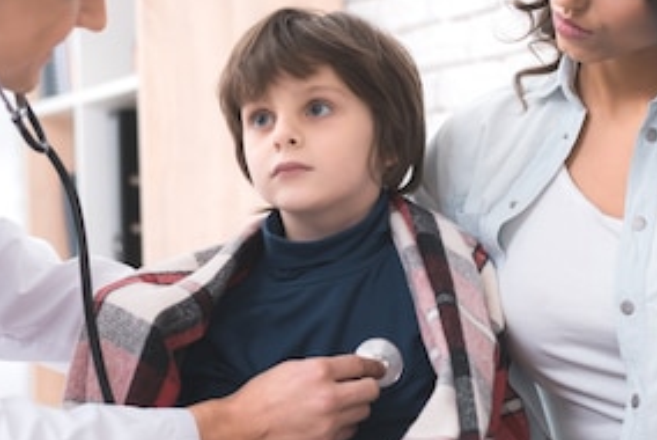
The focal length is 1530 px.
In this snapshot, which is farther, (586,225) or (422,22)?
(422,22)

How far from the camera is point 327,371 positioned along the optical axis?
1.37 meters

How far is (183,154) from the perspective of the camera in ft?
9.23

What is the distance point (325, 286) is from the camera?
5.07ft

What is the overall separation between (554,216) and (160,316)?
1.38ft

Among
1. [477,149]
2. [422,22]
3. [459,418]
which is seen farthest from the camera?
[422,22]

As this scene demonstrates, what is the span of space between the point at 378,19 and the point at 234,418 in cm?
147

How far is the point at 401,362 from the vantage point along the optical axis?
4.83ft

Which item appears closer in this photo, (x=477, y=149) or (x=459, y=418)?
(x=459, y=418)

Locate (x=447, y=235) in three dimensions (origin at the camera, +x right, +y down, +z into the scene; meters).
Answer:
(0.12, 0.02, 1.55)

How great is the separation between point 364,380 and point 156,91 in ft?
4.91

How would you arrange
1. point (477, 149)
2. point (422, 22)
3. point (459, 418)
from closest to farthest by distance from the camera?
point (459, 418) < point (477, 149) < point (422, 22)

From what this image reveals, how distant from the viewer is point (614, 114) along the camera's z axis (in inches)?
63.3

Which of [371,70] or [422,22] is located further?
[422,22]

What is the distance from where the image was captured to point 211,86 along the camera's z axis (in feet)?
9.32

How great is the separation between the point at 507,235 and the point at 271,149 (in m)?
0.27

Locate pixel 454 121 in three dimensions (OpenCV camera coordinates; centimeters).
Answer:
(14, -11, 172)

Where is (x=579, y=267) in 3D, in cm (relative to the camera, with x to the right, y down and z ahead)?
(25, 5, 154)

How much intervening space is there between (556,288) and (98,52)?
1.75 m

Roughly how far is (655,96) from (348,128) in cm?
32

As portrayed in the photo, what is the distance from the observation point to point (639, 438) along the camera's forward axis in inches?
57.5

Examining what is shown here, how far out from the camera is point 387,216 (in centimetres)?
158

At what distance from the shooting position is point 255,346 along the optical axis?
1.54 meters
